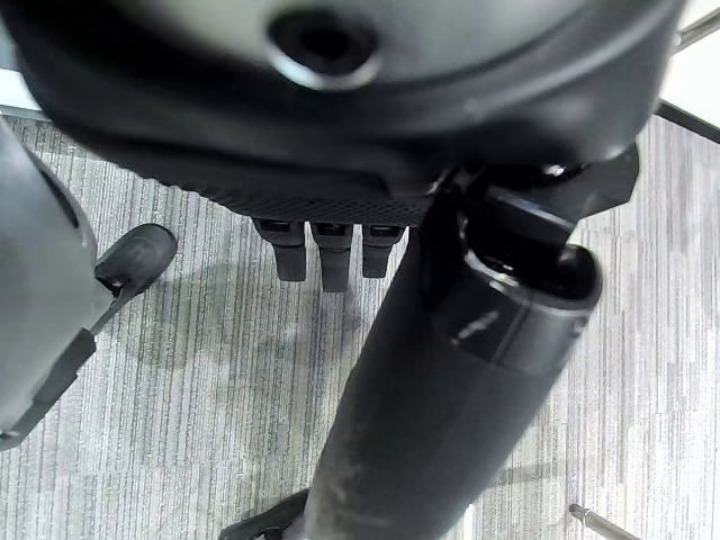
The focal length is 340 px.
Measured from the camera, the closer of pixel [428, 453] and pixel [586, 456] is pixel [428, 453].
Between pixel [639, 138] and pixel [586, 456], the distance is seventy-six centimetres.
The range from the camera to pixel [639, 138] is eighty-five centimetres.
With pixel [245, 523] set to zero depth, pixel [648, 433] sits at thirty centimetres.
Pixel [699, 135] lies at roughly ninety-five centimetres from the camera.
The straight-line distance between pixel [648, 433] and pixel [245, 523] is ninety centimetres.
